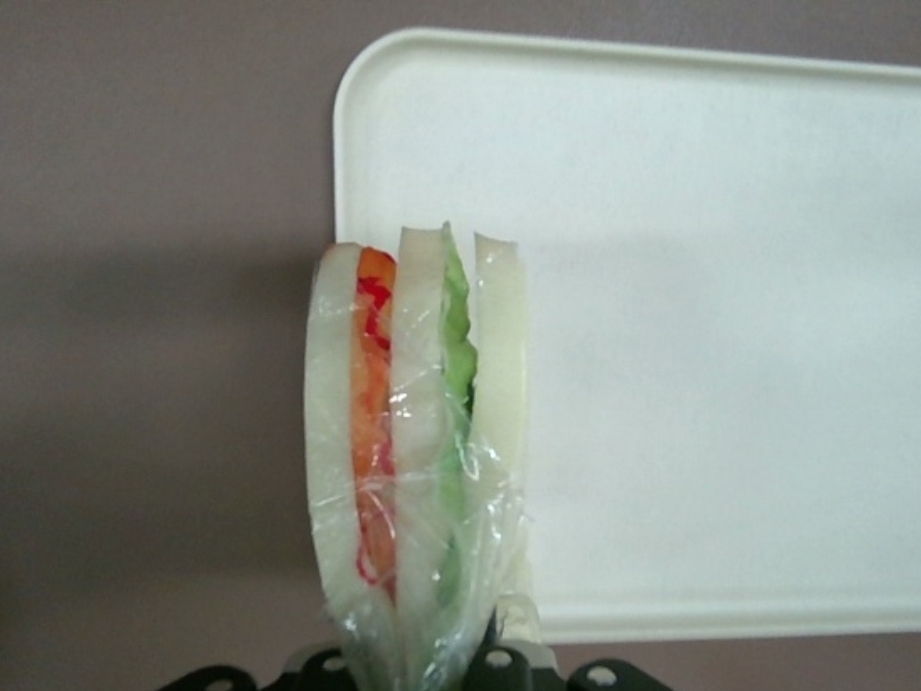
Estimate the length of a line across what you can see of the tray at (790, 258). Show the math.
Real span ≈ 27.5 cm
Edge pixels: (694, 52), (694, 638)
Span in pixels = 638 - 52 = 586 px
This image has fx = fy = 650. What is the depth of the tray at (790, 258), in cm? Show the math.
Depth = focal length × real span / span in pixels = 650 × 27.5 / 586 = 30.5 cm
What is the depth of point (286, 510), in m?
0.295
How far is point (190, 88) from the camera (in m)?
0.246
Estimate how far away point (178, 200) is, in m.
0.256
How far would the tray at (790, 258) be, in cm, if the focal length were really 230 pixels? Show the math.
Depth = focal length × real span / span in pixels = 230 × 27.5 / 586 = 10.8 cm
